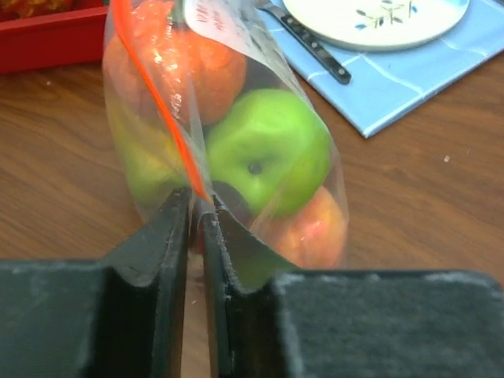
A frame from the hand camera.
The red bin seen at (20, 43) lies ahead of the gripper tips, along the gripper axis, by 28.8 cm.
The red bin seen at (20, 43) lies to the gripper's left.
